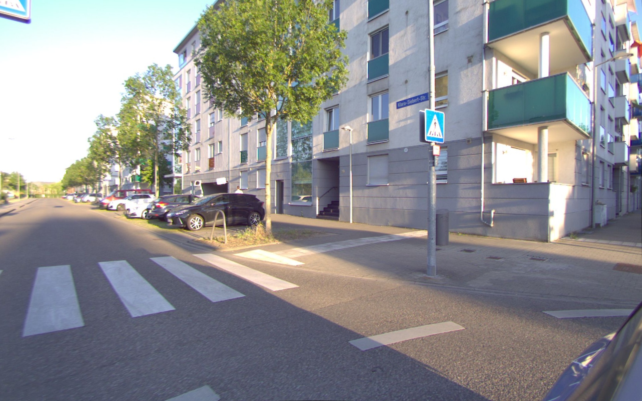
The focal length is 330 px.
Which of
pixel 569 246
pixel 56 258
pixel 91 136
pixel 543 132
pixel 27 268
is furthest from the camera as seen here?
pixel 91 136

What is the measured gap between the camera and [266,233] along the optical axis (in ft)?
36.6

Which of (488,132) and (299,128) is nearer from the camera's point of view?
(488,132)

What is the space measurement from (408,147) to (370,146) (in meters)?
2.11

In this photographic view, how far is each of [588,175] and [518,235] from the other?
276 inches

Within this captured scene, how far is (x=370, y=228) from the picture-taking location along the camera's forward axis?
13385mm

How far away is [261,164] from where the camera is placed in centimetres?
2361

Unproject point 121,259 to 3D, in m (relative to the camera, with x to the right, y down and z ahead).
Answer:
(-4.40, 1.37, 7.47)

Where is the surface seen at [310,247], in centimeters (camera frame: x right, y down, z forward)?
(-17, 134, 904)

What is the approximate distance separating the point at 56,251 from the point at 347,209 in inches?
462

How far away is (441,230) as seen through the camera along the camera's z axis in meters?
12.7

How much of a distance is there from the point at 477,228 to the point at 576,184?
4266mm

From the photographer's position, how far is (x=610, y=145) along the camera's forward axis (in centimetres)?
1831

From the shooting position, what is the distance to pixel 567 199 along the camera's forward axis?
37.3 feet

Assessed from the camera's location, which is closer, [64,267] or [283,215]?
[64,267]

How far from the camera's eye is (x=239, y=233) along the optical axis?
11.3m

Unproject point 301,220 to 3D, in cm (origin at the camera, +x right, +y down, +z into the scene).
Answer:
(-78, 118, 1734)

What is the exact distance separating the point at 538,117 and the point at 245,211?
37.4 feet

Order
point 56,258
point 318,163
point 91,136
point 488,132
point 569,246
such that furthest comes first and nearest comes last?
point 91,136, point 318,163, point 488,132, point 569,246, point 56,258

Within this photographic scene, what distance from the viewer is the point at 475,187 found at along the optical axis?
11.8 m

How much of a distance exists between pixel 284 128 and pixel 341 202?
8055mm

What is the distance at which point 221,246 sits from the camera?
30.9 ft

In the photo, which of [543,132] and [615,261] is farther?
[543,132]
